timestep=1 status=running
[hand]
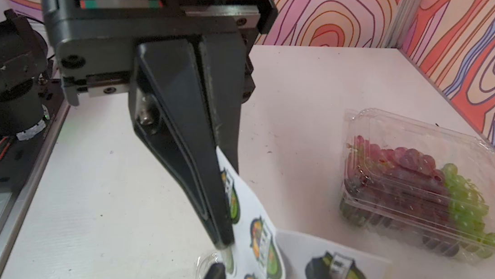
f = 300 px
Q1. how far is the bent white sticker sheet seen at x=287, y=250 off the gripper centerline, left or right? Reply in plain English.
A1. Roughly 0.5 cm right for the bent white sticker sheet seen at x=287, y=250.

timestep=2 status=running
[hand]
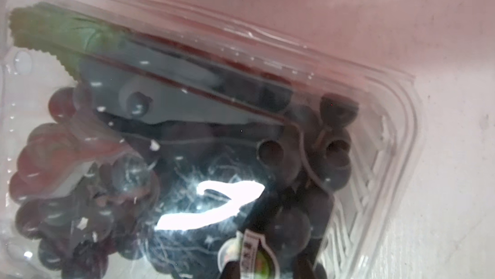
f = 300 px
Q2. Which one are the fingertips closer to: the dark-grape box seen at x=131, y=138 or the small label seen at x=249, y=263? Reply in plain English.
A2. It's the small label.

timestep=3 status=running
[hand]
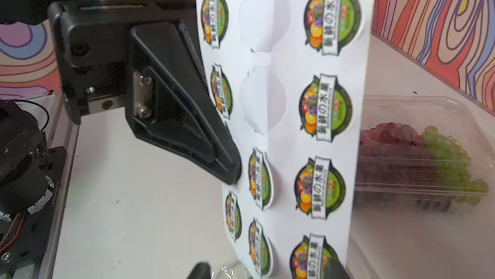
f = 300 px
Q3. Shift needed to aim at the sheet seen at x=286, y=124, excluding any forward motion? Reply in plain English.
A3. That's 0.5 cm right and 3.1 cm up.

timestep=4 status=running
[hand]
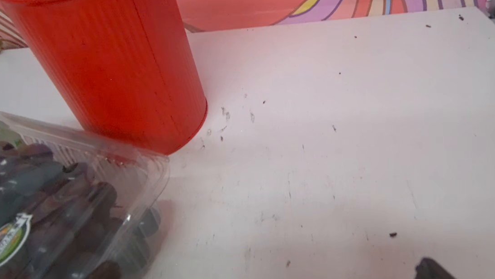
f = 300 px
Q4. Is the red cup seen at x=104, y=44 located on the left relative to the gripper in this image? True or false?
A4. True

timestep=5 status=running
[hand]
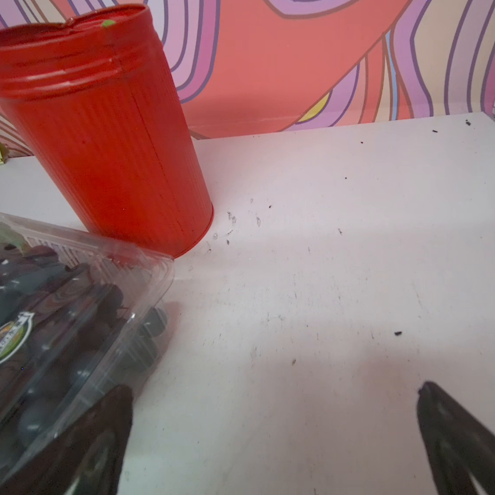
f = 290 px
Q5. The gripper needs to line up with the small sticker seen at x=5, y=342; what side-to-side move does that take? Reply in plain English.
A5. Something like 12.2 cm left.

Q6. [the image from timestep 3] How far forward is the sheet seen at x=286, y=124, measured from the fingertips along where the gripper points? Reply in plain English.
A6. 3.5 cm more.

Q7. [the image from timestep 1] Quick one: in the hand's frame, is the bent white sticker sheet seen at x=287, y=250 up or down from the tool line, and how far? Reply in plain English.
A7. 0.5 cm up in the wrist view.

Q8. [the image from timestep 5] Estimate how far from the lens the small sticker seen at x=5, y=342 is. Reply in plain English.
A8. 13.1 cm or so.

